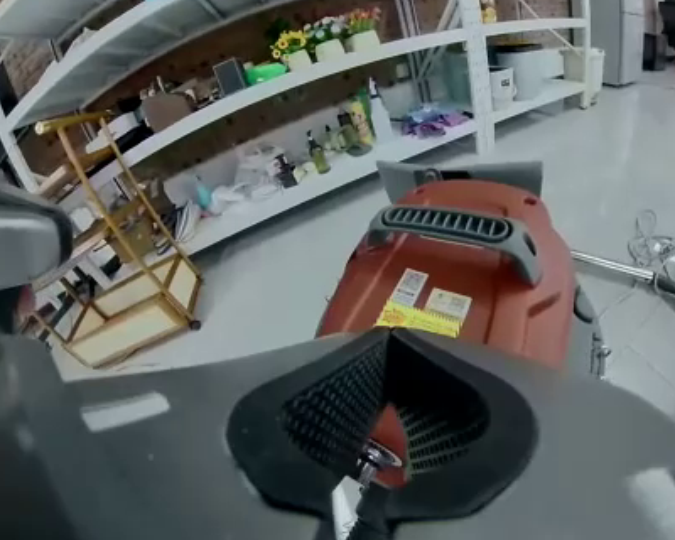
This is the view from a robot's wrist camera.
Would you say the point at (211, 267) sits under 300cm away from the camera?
Yes.
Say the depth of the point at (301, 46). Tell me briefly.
It's 79.6cm away.
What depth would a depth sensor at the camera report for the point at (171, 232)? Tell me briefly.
Roughly 100.9cm from the viewpoint.
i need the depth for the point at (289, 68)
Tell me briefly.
It's 84.9cm away.
